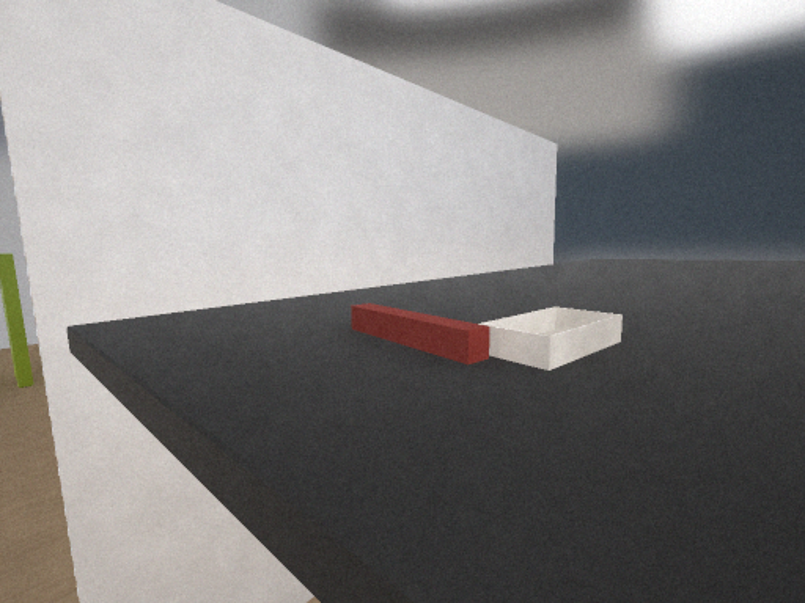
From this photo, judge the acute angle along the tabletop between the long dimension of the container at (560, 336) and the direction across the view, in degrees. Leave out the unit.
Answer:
40
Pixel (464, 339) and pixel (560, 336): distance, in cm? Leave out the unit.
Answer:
5.9
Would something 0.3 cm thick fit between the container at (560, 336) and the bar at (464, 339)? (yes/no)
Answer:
yes
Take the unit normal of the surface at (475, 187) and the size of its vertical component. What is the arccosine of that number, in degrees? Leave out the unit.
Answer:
90
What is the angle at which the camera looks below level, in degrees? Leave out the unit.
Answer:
8
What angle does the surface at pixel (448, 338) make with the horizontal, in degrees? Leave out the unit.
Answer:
90
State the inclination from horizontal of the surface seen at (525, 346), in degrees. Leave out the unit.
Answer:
90
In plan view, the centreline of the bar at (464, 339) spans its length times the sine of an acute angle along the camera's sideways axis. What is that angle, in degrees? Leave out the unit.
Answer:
38
